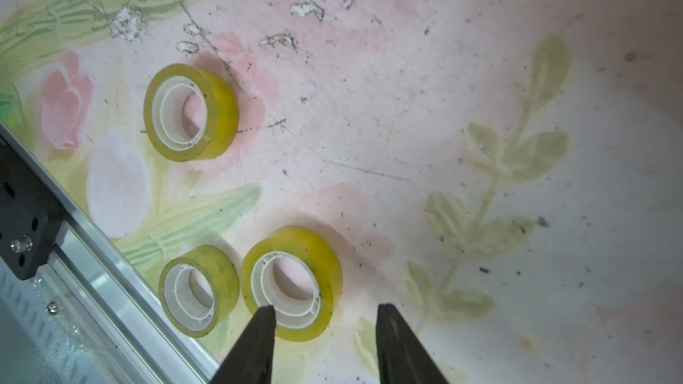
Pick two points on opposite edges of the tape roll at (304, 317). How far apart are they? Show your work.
True size ≈ 4.6 cm
Edge pixels: (254, 245), (331, 315)
Size in the image = √((331 - 254)² + (315 - 245)²) = 104 px
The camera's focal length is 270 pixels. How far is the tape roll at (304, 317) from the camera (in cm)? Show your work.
Distance from the camera = focal length · true size / size in the image = 270 · 4.6 / 104 = 11.9 cm
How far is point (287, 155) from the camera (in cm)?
13.7
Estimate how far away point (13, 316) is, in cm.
22.6
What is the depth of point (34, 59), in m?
0.191
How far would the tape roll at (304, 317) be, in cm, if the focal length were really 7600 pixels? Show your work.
Distance from the camera = focal length · true size / size in the image = 7600 · 4.6 / 104 = 336.2 cm
